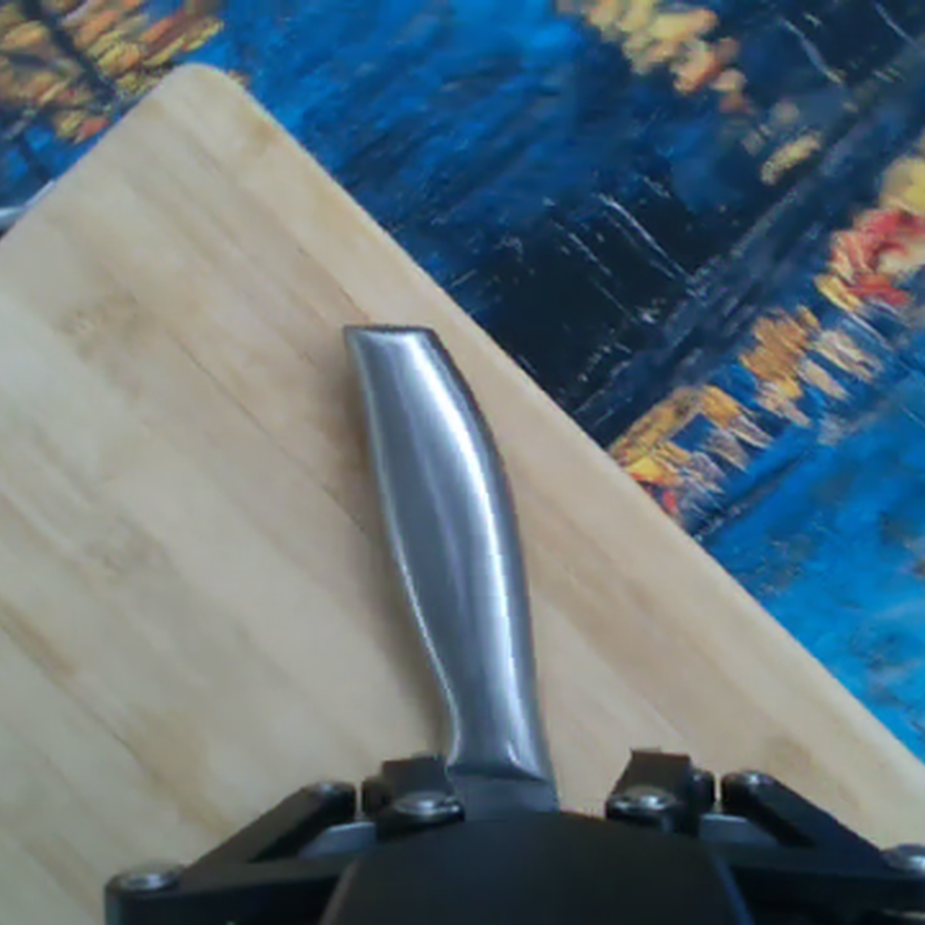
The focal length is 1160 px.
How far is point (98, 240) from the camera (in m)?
0.30
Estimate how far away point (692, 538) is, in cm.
31.0
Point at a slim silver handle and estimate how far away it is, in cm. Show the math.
Location: (438, 471)
Edges: (401, 578), (520, 553)
Size in the image = √((520 − 401)² + (578 − 553)²) = 122 px
Physical size ≈ 3.0 cm
Depth = focal length × physical size ÷ size in the image = 1160 × 3.0 ÷ 122 = 28.5 cm
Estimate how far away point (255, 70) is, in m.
0.32
